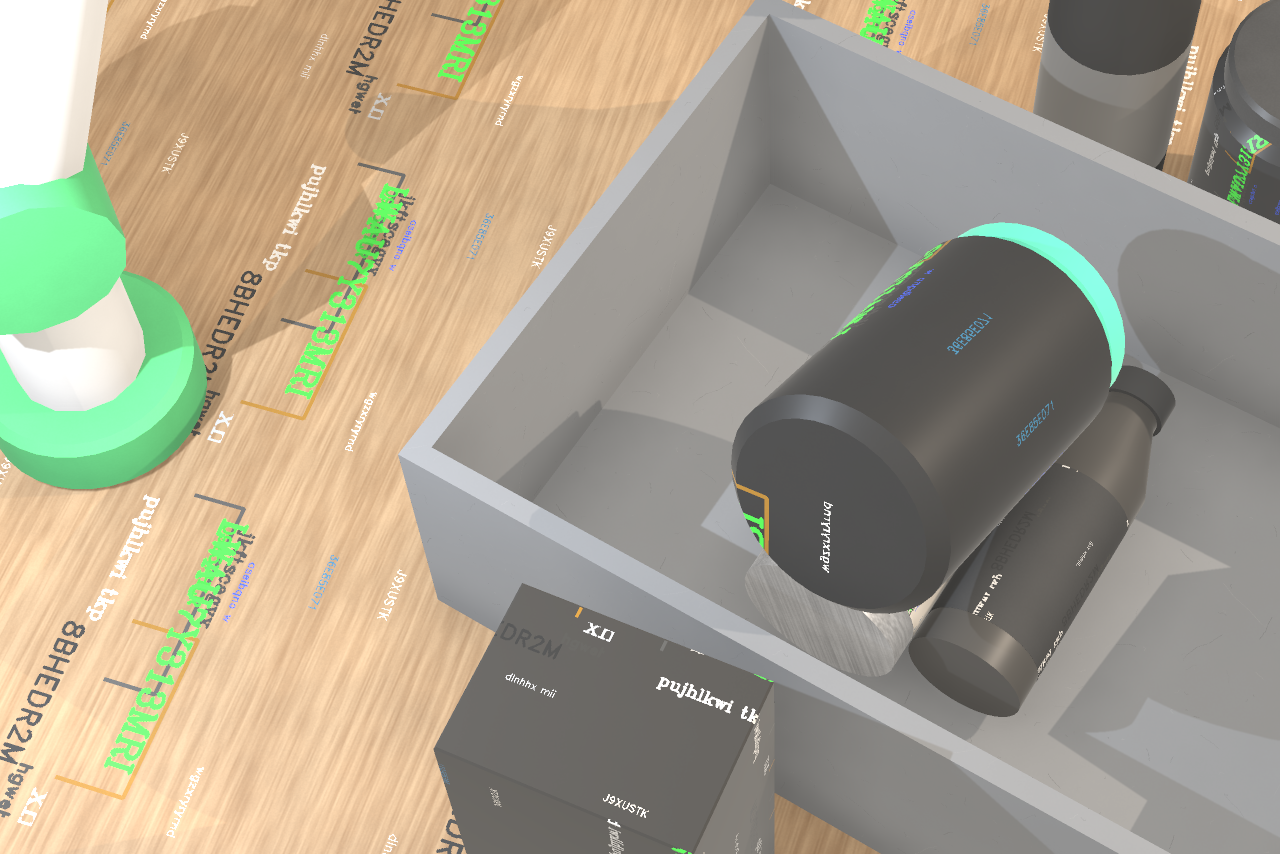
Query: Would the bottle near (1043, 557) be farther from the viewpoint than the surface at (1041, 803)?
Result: yes
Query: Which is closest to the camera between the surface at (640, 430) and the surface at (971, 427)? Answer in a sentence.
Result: The surface at (971, 427) is closer to the camera.
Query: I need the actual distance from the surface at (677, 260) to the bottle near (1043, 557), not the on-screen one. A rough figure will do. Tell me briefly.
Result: ~0.21 metres
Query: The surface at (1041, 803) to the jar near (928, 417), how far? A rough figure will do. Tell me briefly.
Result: Best guess: 0.14 metres.
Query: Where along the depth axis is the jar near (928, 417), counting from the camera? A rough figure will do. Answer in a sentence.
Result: The camera is 0.80 metres from the jar near (928, 417).
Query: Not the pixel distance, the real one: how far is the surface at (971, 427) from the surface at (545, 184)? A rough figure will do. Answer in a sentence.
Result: I'd say 0.34 metres.
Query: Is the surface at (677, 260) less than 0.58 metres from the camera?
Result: no
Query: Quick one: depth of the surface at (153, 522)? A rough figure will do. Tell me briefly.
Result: Approximately 1.00 metres.
